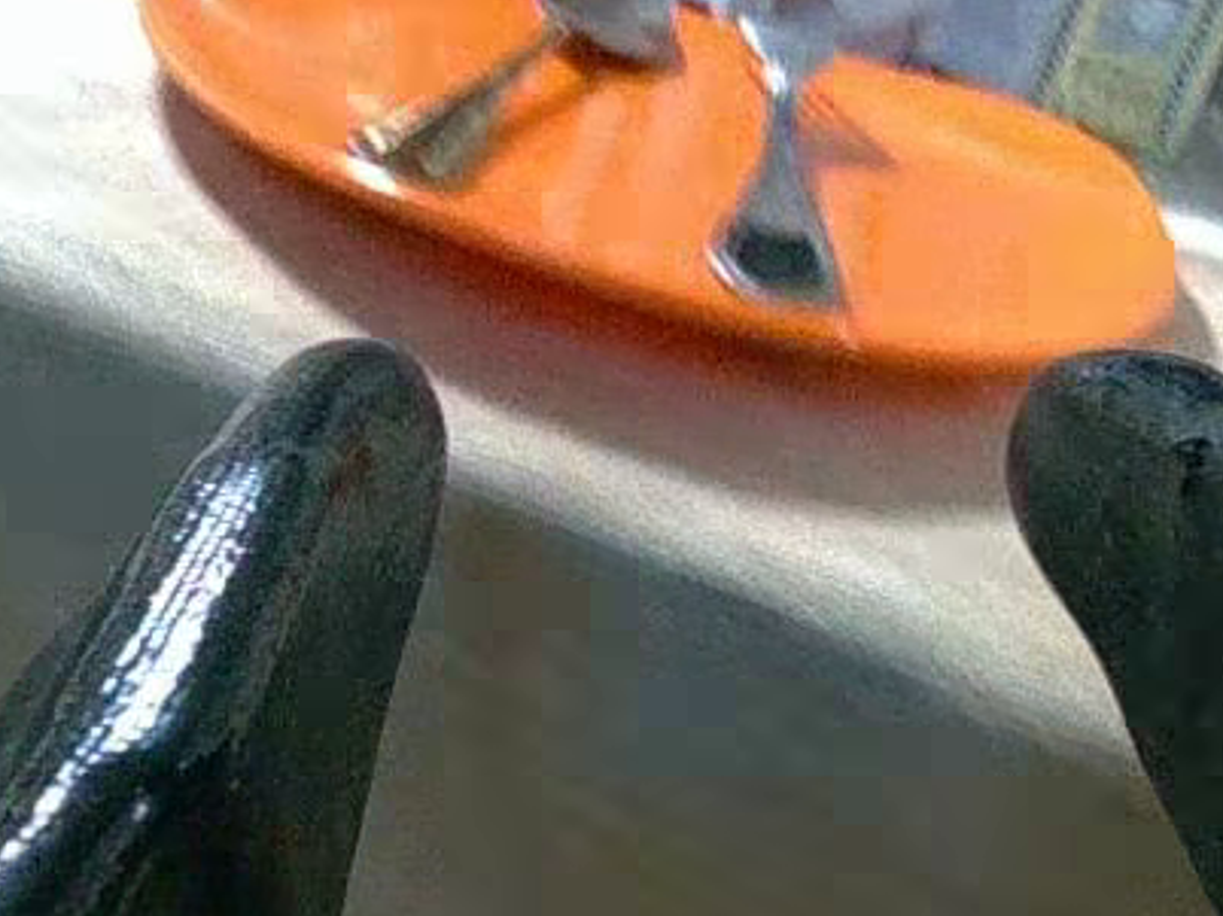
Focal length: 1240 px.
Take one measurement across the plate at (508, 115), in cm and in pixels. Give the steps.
Real size ≈ 19.3 cm
Edges: (142, 12), (1170, 302)
Size in pixels = √((1170 - 142)² + (302 - 12)²) = 1068 px
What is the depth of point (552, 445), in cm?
14.8
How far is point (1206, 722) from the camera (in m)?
0.08
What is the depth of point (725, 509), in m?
0.14
